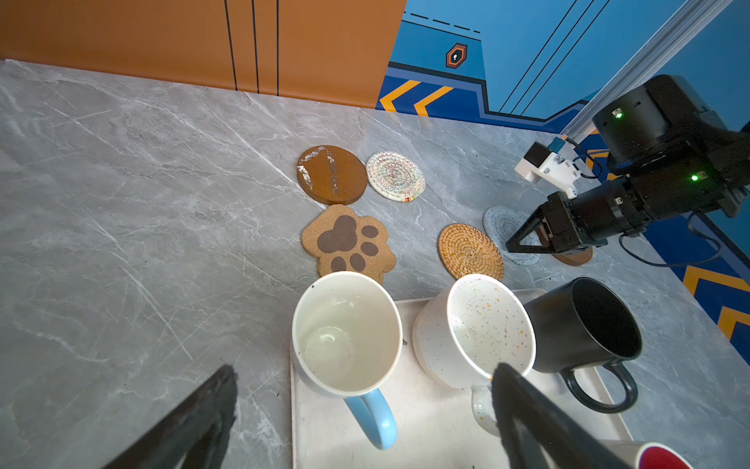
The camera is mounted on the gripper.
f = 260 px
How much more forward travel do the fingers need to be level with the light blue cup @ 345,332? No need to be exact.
6 in
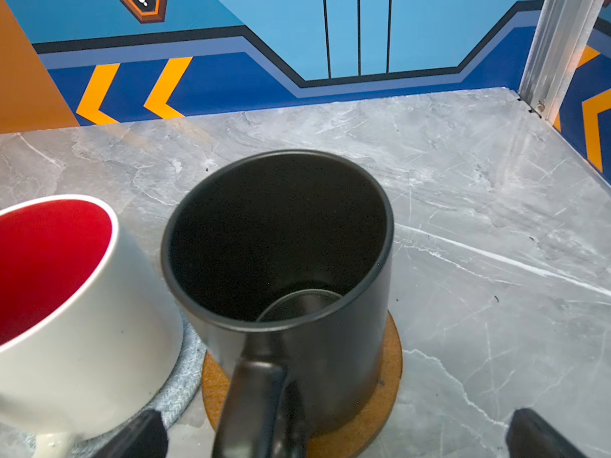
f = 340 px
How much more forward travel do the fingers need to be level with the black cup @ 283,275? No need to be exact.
4 in
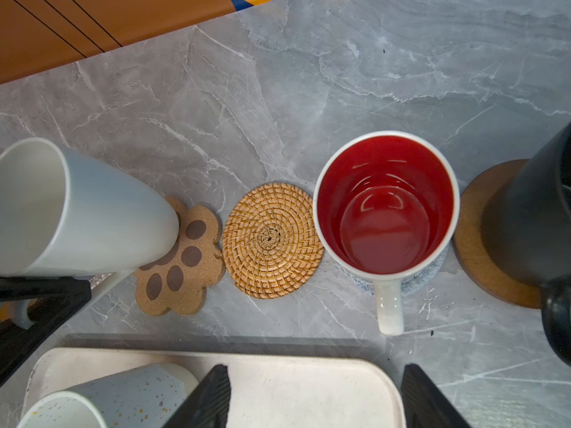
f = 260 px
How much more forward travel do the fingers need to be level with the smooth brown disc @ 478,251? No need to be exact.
4 in
